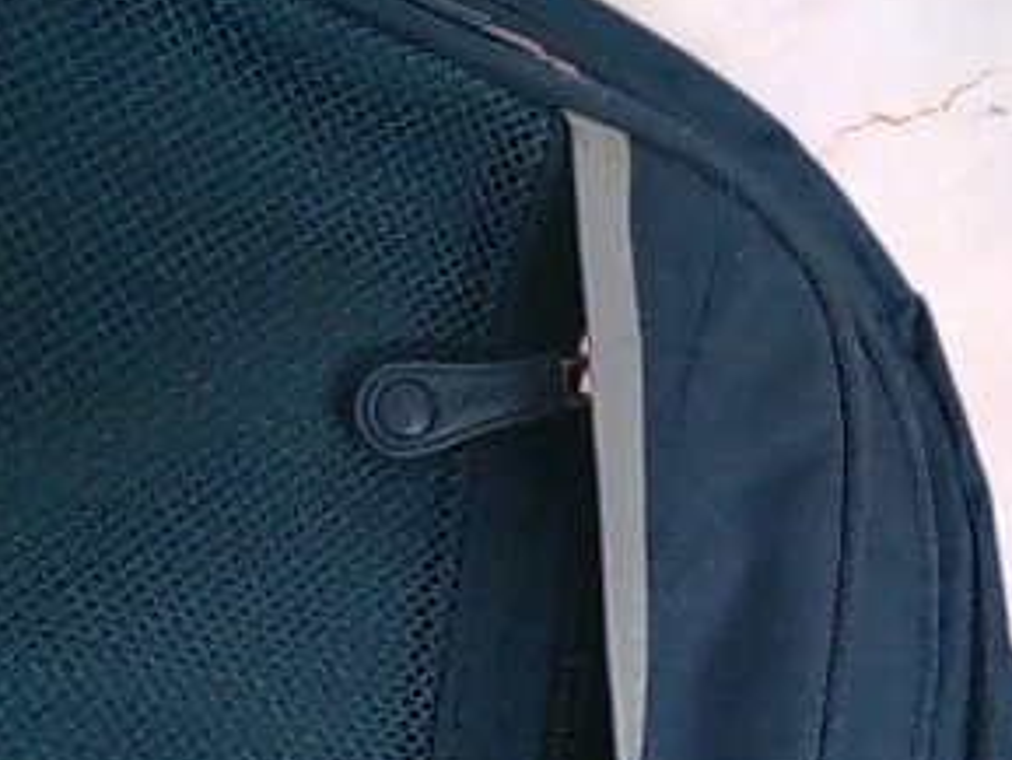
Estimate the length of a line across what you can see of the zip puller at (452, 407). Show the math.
Real size ≈ 3.2 cm
Edge pixels: (354, 412), (581, 401)
Apparent size = √((581 − 354)² + (412 − 401)²) = 227 px
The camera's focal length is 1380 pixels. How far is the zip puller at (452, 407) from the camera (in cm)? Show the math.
Distance = focal length × real size ÷ apparent size = 1380 × 3.2 ÷ 227 = 19.5 cm
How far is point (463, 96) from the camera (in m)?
0.195
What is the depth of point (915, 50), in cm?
38.9
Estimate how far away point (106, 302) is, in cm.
17.0
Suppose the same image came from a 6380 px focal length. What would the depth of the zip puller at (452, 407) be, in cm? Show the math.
Distance = focal length × real size ÷ apparent size = 6380 × 3.2 ÷ 227 = 89.9 cm
